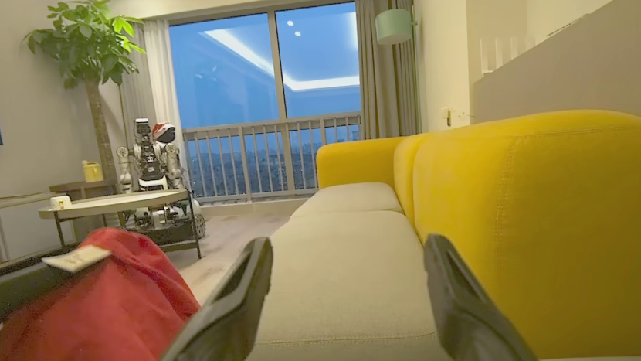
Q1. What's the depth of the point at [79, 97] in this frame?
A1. Along the camera's viewing axis, the point at [79, 97] is 10.5 feet out.

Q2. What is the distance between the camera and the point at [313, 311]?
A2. The estimated depth of the point at [313, 311] from the camera is 2.3 feet.

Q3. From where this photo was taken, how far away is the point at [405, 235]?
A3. By my estimate, the point at [405, 235] is 3.8 feet from the camera.

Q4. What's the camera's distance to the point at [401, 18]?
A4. The estimated depth of the point at [401, 18] from the camera is 9.6 feet.

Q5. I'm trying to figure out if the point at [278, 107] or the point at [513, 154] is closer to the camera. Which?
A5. From the camera's viewpoint, the closer of the point at [278, 107] and the point at [513, 154] is the point at [513, 154].

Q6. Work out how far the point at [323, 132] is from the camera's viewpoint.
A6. The point at [323, 132] is at a depth of 11.9 feet.

